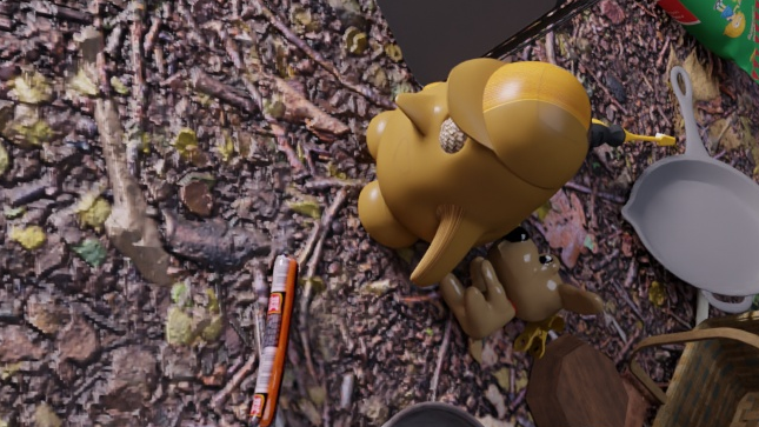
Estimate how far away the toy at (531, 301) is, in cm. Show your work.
Edges: (461, 329), (560, 260)
Physical size ~ 10.7 cm
Size in pixels = sqrt((560 - 461)**2 + (329 - 260)**2) = 121 px
Focal length ~ 1080 px
Distance = focal length * physical size / size in pixels = 1080 * 10.7 / 121 = 95.5 cm
